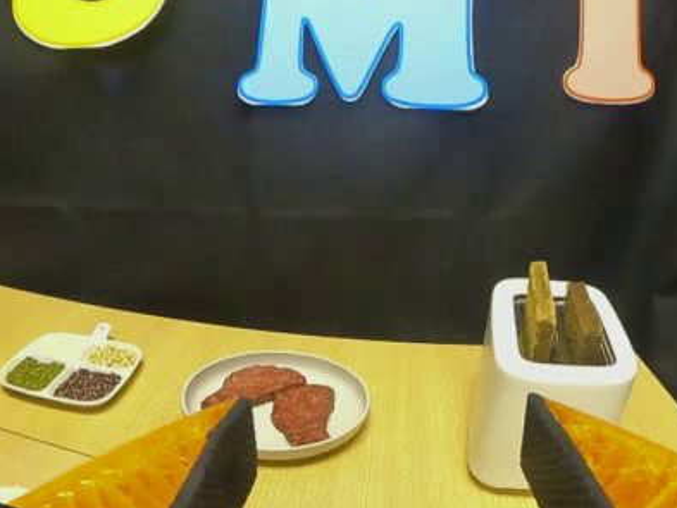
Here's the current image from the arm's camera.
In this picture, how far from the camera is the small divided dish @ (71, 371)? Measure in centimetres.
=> It's roughly 61.5 centimetres from the lens.
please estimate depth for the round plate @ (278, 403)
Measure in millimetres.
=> About 587 millimetres from the camera.
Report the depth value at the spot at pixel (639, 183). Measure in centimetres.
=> It's 82.2 centimetres away.
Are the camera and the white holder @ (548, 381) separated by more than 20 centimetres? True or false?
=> True.
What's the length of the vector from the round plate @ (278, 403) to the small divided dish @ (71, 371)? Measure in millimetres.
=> Somewhere around 262 millimetres.
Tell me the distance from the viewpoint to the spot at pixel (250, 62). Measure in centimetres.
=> Approximately 77.6 centimetres.
